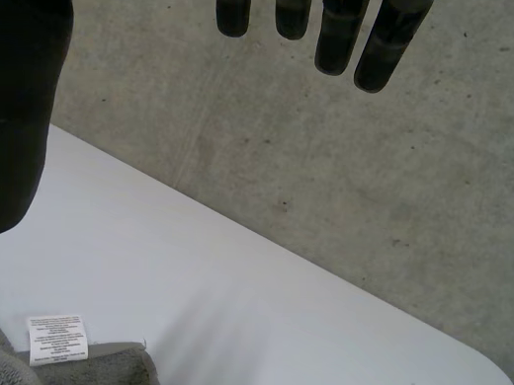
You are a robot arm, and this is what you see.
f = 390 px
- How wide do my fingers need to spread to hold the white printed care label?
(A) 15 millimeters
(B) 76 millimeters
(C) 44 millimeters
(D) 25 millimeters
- C
